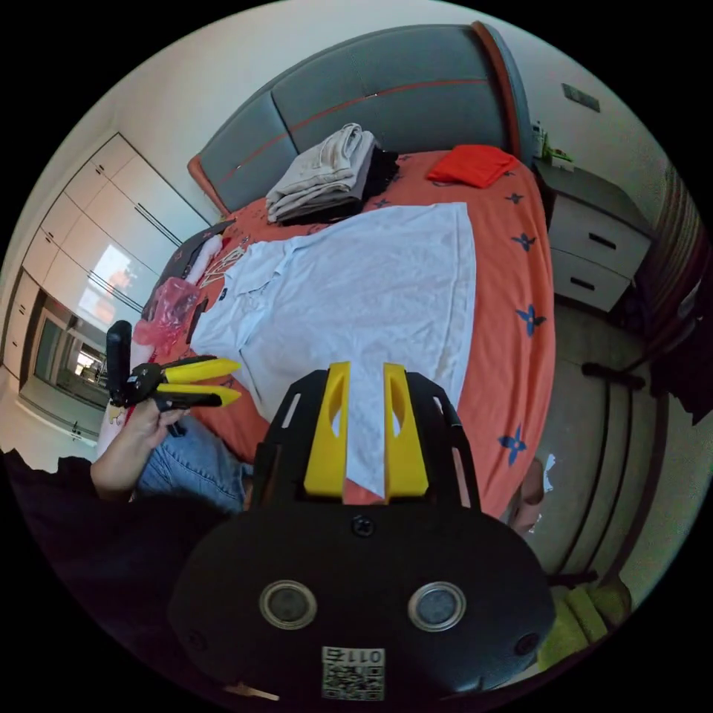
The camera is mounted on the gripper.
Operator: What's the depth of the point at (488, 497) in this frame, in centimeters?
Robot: 20.0 cm.
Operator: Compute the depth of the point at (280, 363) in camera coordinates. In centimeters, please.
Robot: Approximately 40.3 cm.
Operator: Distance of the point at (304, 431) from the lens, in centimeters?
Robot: 7.6 cm from the camera.
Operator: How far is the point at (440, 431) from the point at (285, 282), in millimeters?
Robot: It's about 548 mm.
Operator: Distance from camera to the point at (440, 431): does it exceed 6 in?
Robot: no
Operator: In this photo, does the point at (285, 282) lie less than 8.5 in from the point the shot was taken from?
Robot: no
